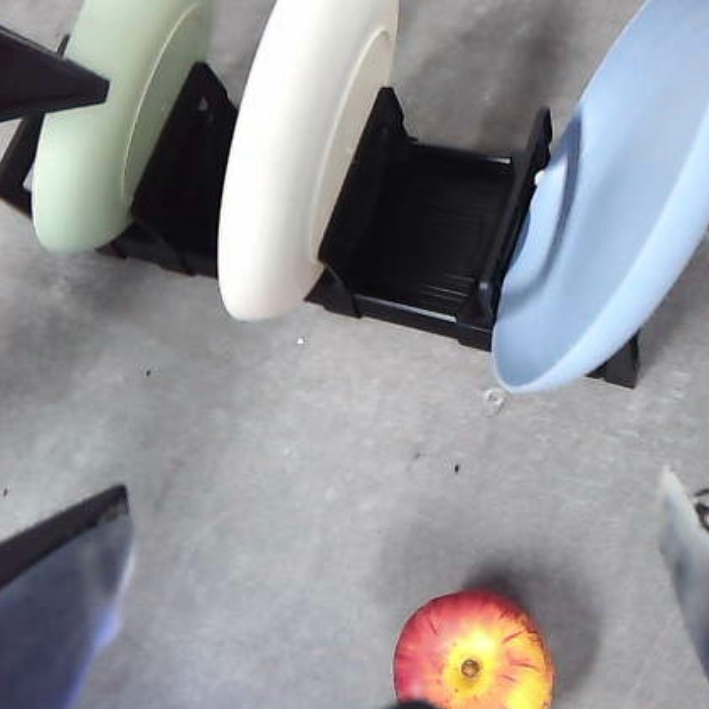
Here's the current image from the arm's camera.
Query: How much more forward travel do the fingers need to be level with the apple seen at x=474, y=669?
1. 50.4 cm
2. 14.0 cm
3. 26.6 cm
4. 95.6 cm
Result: 2.
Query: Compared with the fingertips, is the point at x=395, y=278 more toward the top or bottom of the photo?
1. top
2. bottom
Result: 1.
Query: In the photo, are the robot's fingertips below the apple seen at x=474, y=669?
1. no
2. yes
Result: 1.
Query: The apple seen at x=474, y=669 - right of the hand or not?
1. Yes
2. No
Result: 1.
